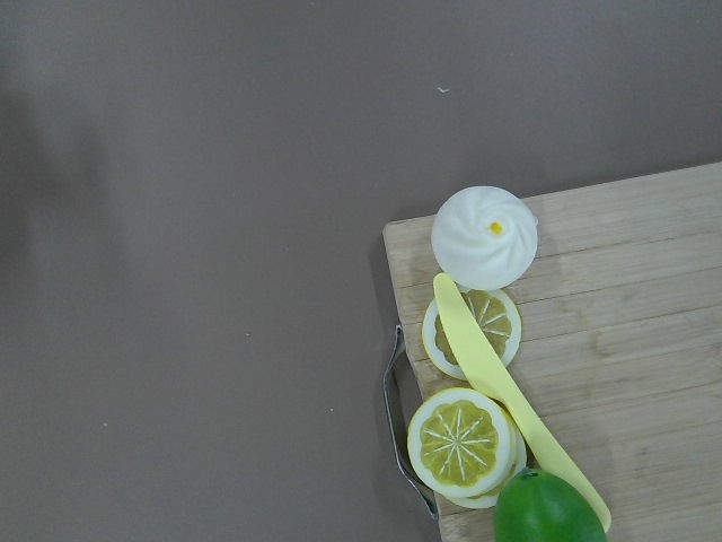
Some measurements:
the spot at (266, 363) camera distance = 320 mm
the yellow utensil @ (496, 383) depth = 299 mm
depth at the spot at (508, 308) = 309 mm
